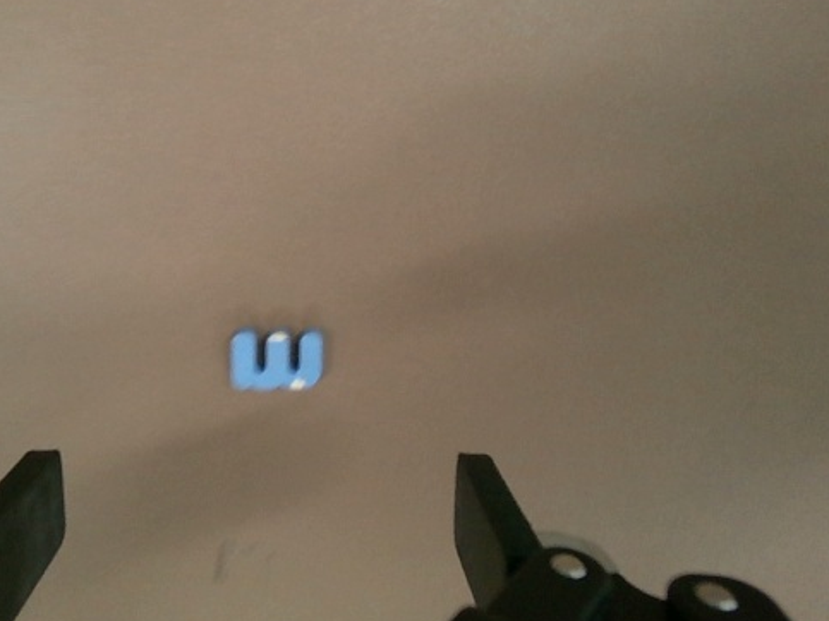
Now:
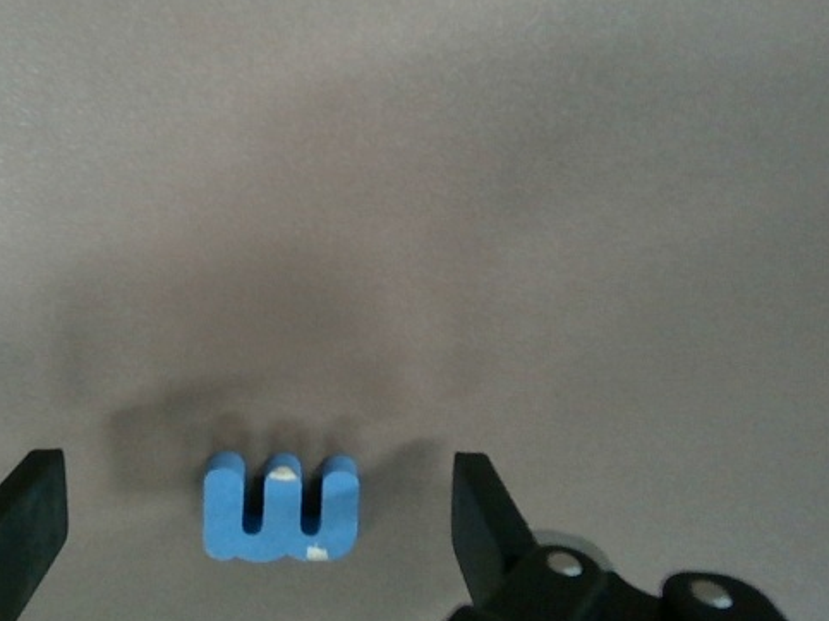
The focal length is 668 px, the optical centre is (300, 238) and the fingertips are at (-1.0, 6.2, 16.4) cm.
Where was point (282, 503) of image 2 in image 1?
[277, 356]
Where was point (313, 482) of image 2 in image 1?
[295, 343]
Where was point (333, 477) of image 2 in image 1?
[307, 337]
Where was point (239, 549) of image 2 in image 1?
[253, 381]
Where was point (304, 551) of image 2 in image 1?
[290, 383]
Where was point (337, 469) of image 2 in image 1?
[309, 333]
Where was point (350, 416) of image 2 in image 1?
[317, 304]
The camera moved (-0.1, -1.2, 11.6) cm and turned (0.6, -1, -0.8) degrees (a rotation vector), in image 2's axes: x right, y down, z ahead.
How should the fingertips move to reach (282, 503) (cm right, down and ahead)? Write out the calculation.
Match in image 1: (277, 356)
Lens distortion: small
With the camera's turn undone = (277, 356) rotated by (-0.6, 1, 0.8) degrees = (287, 363)
Disparity in y = 363 - 503 = -140 px
Pixels from centre = 363 - 238 = 125 px
Depth = (focal length × move down - pixels from centre × move ahead) / disparity = (668 × (-1.2) - 125 × 11.6) / (-140) = (-801.6 - 1450) / (-140) = -2251.6 / (-140) = 16.1 cm
Right of the camera = (x - centre x) × depth / focal length = (282 - 300) × 16.1 / 668 = -0.4 cm
Down from the camera = (y - centre y) × depth / focal length = (503 - 238) × 16.1 / 668 = 6.4 cm
From the fingertips = (right, down, depth) - fingertips = (-0.4, 6.4, 16.1) - (-1.0, 6.2, 16.4) = (0.6, 0.2, -0.3) cm
Would closing now pinch that exact spot? yes
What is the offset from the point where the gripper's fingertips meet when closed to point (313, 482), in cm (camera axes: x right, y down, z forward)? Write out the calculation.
Match in image 1: (295, 343)
Lens distortion: small
With the camera's turn undone = (295, 343) rotated by (-0.6, 1, 0.8) degrees = (305, 350)
Disparity in y = 350 - 482 = -132 px
Pixels from centre = 350 - 238 = 112 px
Depth = (focal length × move down - pixels from centre × move ahead) / disparity = (668 × (-1.2) - 112 × 11.6) / (-132) = (-801.6 - 1299.2) / (-132) = -2100.8 / (-132) = 15.9 cm
Right of the camera = (x - centre x) × depth / focal length = (313 - 300) × 15.9 / 668 = 0.3 cm
Down from the camera = (y - centre y) × depth / focal length = (482 - 238) × 15.9 / 668 = 5.8 cm
From the fingertips = (right, down, depth) - fingertips = (0.3, 5.8, 15.9) - (-1.0, 6.2, 16.4) = (1.3, -0.4, -0.5) cm
Would closing now pinch that exact spot? yes
